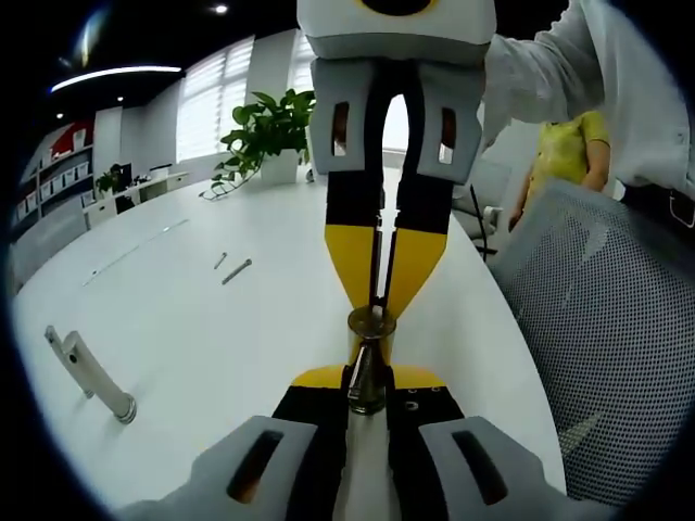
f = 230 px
**Question:** Is the potted plant at (266,124) further away from the camera than the cotter pin at (370,378)?
**Answer:** Yep.

**Question:** Would the surface at (282,348) be farther from the viewpoint than the surface at (239,314)?
**Answer:** Nope.

**Question:** Give the depth of the surface at (559,308) relative to the camera. (in centimetres) Number only.
**Answer:** 16.8

**Question:** Which has more distance from the camera: the surface at (483,381) or the surface at (531,283)?
**Answer:** surface at (531,283)

**Question:** How far is the potted plant at (266,124) to the surface at (531,283)? (in centimetres) Number only.
**Answer:** 77.3

**Question:** The surface at (198,269) — depth? (in centimetres) Number only.
**Answer:** 22.3

**Question:** the depth at the surface at (438,112)? (in centimetres) Number only.
**Answer:** 7.7

